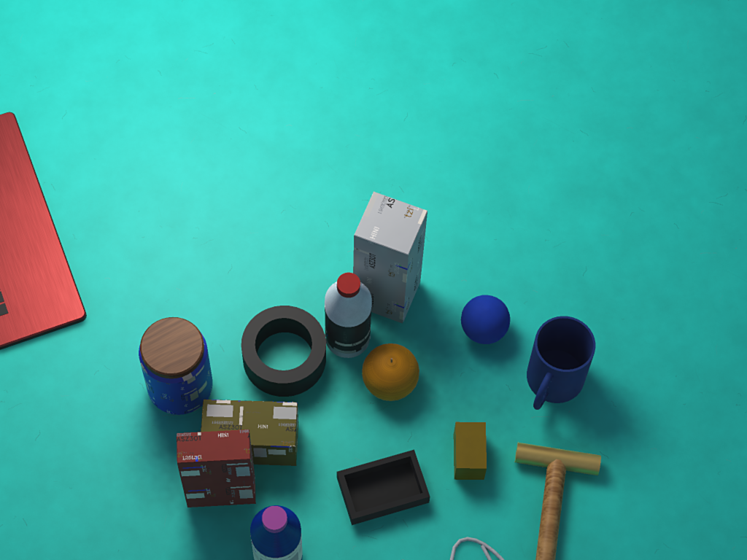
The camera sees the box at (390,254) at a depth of 2.3 m.
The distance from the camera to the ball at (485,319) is 2.4 m.
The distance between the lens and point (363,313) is 2.3 m.
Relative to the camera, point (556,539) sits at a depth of 2.3 m.
